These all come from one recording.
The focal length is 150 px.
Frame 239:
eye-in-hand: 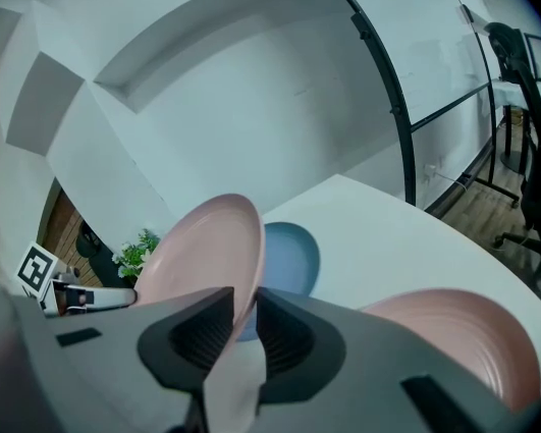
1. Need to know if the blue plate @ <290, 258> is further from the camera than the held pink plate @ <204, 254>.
Yes
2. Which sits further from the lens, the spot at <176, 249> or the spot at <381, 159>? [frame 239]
The spot at <381, 159>
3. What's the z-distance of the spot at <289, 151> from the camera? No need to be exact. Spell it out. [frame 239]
Twenty-four inches
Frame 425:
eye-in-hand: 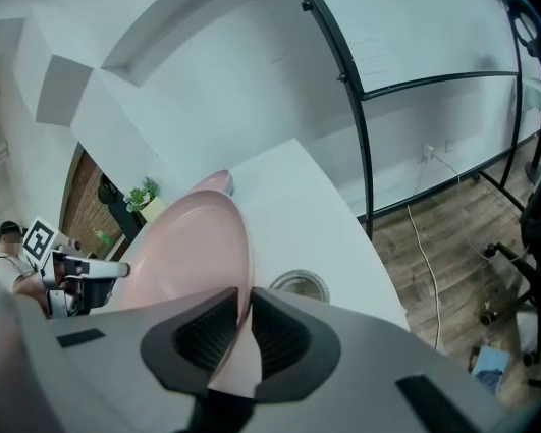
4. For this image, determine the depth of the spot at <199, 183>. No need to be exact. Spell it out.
Nineteen inches
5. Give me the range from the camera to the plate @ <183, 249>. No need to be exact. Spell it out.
Seven inches
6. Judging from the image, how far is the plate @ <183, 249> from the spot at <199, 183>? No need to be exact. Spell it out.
Fourteen inches
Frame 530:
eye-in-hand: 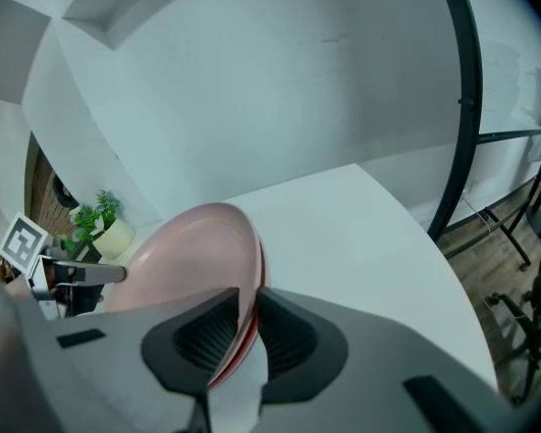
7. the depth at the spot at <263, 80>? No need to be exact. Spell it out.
Thirteen inches
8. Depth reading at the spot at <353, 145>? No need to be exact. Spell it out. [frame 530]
Eighteen inches
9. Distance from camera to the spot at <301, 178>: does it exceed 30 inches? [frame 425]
No
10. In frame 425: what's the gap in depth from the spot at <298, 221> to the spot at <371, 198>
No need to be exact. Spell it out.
Twelve inches
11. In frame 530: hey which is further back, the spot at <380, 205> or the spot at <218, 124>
The spot at <218, 124>
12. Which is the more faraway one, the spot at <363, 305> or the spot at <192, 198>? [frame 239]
The spot at <192, 198>
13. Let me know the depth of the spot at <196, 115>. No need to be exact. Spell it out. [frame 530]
Fifteen inches
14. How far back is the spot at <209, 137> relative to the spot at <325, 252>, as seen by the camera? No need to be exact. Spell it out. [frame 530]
Nine inches
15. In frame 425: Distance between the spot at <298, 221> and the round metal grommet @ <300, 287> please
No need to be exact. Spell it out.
Four inches
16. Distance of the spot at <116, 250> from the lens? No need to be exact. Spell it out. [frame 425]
Forty inches
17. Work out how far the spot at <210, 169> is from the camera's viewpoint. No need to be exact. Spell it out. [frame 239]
Twenty-two inches
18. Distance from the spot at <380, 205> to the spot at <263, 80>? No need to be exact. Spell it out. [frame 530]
Sixteen inches
